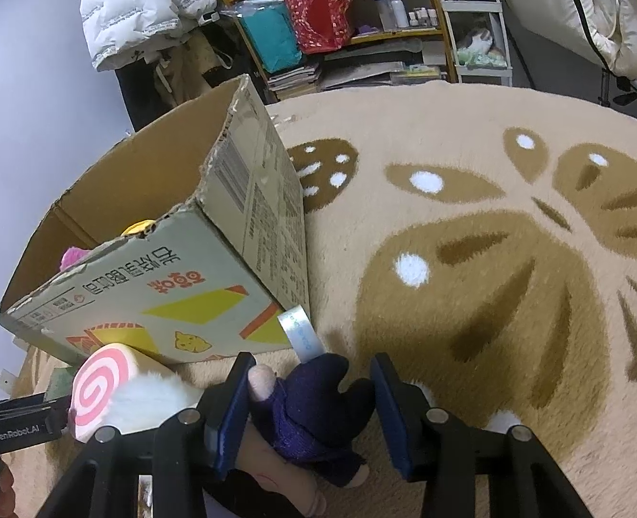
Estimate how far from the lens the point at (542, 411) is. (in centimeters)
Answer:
9.5
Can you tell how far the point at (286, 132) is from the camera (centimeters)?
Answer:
33.8
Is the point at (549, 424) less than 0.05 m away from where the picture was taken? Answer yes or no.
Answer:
No.
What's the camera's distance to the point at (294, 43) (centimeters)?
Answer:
81.4
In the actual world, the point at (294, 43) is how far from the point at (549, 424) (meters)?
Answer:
1.106
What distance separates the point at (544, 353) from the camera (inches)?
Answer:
4.4
